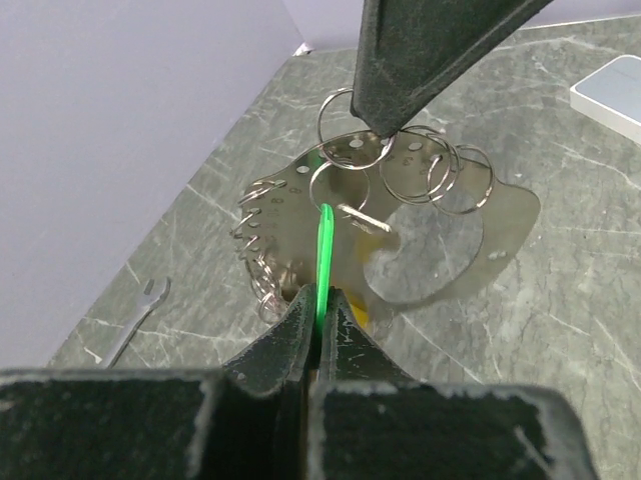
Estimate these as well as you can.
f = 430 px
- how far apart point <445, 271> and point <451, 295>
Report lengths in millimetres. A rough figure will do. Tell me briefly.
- The distance separating point <445, 271> and point <451, 295> is roughly 28 mm.
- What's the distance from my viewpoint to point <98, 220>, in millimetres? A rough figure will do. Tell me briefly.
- Point <98, 220> lies at roughly 611 mm from the camera.
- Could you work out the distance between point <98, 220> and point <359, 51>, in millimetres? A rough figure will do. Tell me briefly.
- The 3D distance between point <98, 220> and point <359, 51> comes to 593 mm.
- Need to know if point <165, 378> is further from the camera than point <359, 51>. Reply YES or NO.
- NO
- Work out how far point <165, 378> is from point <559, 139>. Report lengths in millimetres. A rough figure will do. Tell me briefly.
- The Euclidean distance from point <165, 378> to point <559, 139> measures 476 mm.
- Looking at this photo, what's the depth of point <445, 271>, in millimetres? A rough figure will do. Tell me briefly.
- Relative to the camera, point <445, 271> sits at a depth of 393 mm.
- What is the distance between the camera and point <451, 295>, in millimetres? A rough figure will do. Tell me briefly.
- The range from the camera to point <451, 295> is 373 mm.
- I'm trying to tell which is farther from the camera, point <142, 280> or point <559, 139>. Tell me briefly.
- Comparing how far point <142, 280> and point <559, 139> are from the camera, the farther is point <142, 280>.
